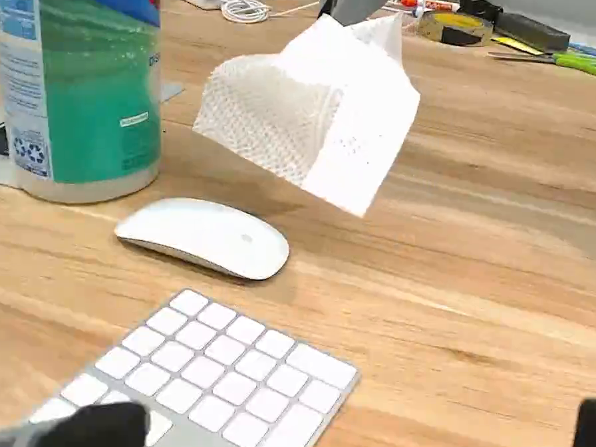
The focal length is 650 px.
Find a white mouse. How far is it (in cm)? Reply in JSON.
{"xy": [201, 238], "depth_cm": 39.9}
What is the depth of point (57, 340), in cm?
32.8
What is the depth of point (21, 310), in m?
0.344
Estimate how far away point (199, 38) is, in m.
0.805
